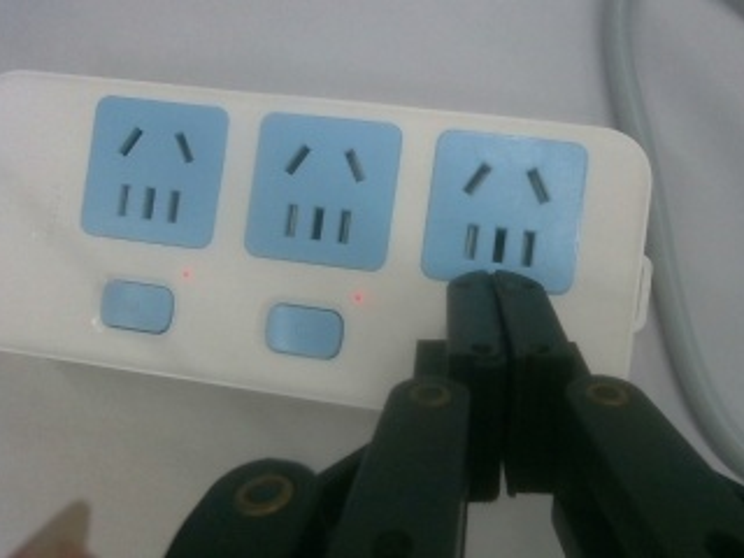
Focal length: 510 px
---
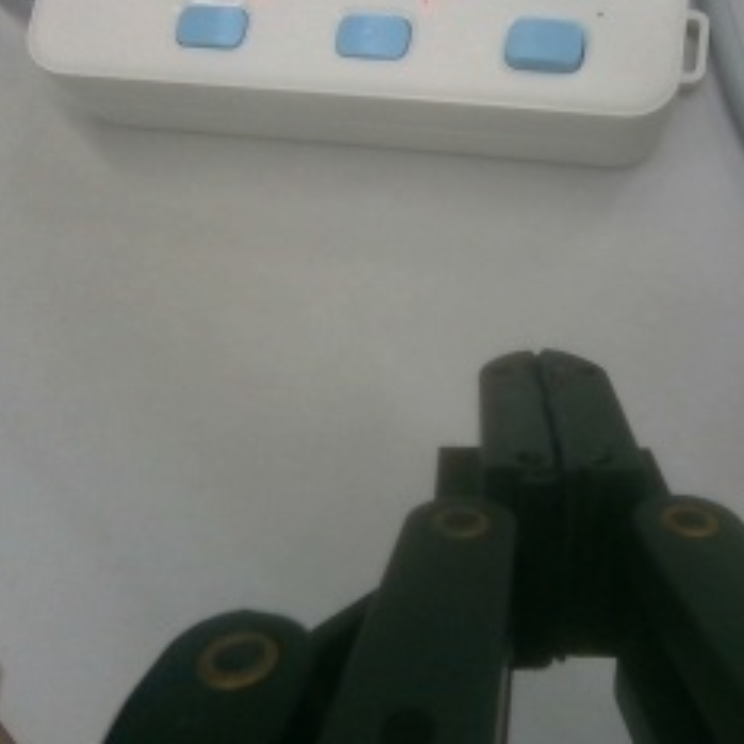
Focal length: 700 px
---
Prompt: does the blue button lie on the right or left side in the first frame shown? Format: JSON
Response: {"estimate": "left"}

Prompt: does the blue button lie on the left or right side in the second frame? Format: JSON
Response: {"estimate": "right"}

